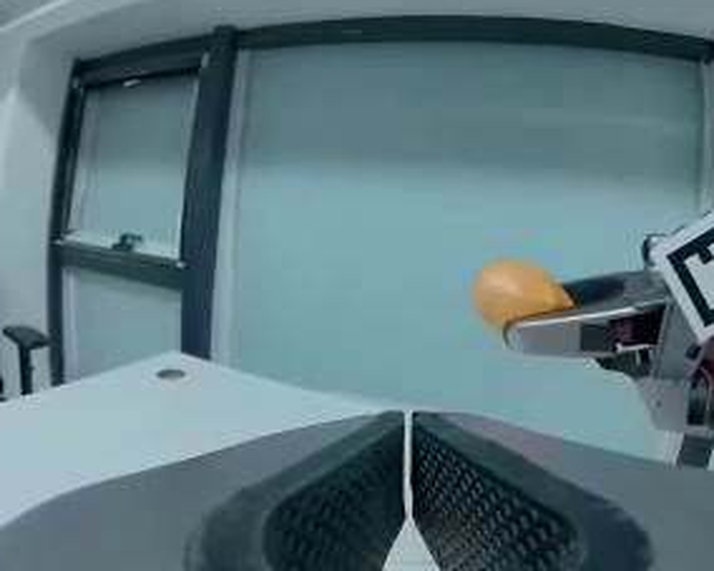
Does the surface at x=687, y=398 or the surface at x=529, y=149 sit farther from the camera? The surface at x=529, y=149 lies farther out.
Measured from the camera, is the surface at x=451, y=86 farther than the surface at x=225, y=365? no
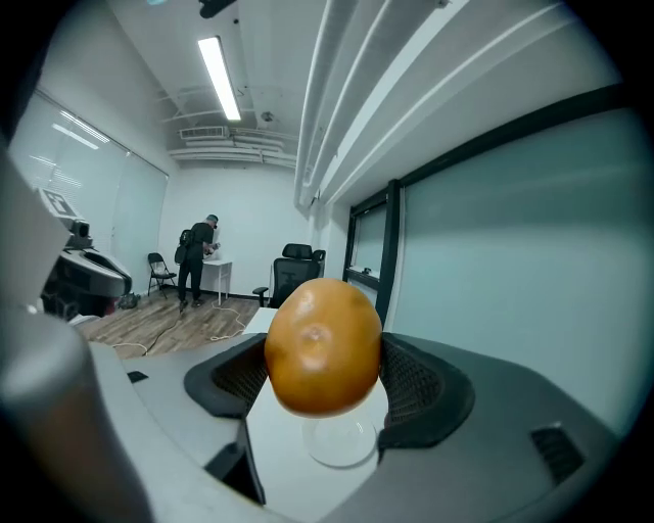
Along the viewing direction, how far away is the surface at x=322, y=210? Roughly 277.6 centimeters from the viewpoint.
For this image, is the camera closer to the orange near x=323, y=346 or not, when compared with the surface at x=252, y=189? yes
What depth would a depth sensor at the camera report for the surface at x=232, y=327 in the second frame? 182.2 centimeters from the camera.
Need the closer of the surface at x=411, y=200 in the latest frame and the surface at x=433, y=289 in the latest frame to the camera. That's the surface at x=433, y=289 in the latest frame.
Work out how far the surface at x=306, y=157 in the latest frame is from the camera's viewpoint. Looks like 133.7 centimeters.
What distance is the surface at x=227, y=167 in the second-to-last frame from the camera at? Looks like 131.7 centimeters.
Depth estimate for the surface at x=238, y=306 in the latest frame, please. 248.7 centimeters or so.
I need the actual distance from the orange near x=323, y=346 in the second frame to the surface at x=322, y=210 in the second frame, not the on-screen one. Looks like 287.1 centimeters.
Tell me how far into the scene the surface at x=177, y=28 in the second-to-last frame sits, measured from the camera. Around 118.7 centimeters.
